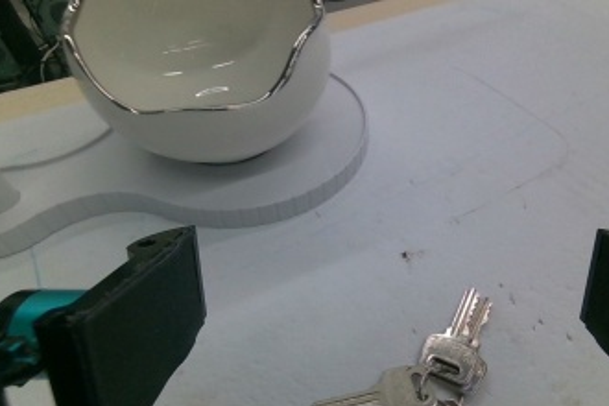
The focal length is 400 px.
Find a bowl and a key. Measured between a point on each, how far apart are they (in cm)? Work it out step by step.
Bowl: pixel (202, 71), depth: about 26.0 cm
Key: pixel (403, 394), depth: about 16.6 cm
Difference across the image: about 20.8 cm
Depth difference = 26.0 - 16.6 = 9.4 cm
Distance = sqrt(difference across the image^2 + depth difference^2) = sqrt(20.8^2 + 9.4^2) = 22.8 cm
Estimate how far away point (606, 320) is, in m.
0.086
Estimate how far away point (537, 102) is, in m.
0.322
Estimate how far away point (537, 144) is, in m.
0.287
